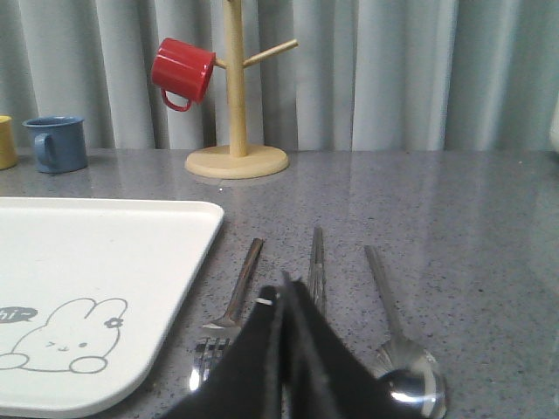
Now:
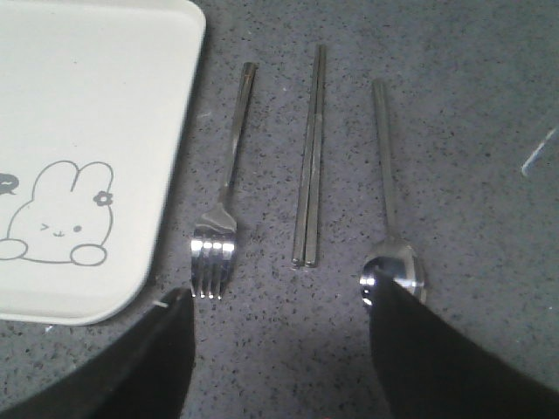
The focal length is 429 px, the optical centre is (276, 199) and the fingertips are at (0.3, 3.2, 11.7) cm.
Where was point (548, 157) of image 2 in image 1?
[539, 291]
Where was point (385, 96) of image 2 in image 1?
[377, 254]
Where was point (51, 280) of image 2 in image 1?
[44, 385]
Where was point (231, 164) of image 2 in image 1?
[239, 297]
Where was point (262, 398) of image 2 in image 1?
out of view
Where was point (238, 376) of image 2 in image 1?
out of view
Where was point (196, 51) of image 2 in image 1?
[214, 230]
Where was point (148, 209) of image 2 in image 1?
[155, 330]
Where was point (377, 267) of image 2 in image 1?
[392, 382]
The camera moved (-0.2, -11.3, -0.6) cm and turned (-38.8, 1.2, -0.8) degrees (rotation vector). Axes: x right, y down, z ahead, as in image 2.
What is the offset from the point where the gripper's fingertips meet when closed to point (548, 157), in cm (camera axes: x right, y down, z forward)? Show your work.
Same point in image 1: (539, 291)
Lens distortion: small
Corrected for the turn = (539, 291) rotated by (38.8, -1.2, 0.8) degrees = (550, -12)
Shift in y = -12 - 157 = -169 px
Pixels from centre = -12 - 199 = -211 px
Depth = (focal length * move down - pixels from centre * move ahead) / shift = (429 * (-11.3) - (-211) * (-0.6)) / (-169) = (-4847.7 - 126.6) / (-169) = -4974.3 / (-169) = 29.4 cm
Right of the camera: about 18.3 cm
Down from the camera: about -2.8 cm
Offset = (right, down, depth) - fingertips = (18.3, -2.8, 29.4) - (0.3, 3.2, 11.7) = (18.0, -6.0, 17.7) cm
Between the fingers? no
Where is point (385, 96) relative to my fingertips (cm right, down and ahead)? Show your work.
Same point in image 1: (377, 254)
Lens distortion: small
Corrected for the turn = (377, 254) rotated by (38.8, -1.2, 0.8) degrees = (384, -62)
Shift in y = -62 - 96 = -158 px
Pixels from centre = -62 - 199 = -261 px
Depth = (focal length * move down - pixels from centre * move ahead) / shift = (429 * (-11.3) - (-261) * (-0.6)) / (-158) = (-4847.7 - 156.6) / (-158) = -5004.3 / (-158) = 31.7 cm
Right of the camera = (x - centre x) * depth / focal length = (385 - 276) * 31.7 / 429 = 8.1 cm
Down from the camera = (y - centre y) * depth / focal length = (96 - 199) * 31.7 / 429 = -7.6 cm
Offset = (right, down, depth) - fingertips = (8.1, -7.6, 31.7) - (0.3, 3.2, 11.7) = (7.8, -10.8, 20.0) cm
Between the fingers? no
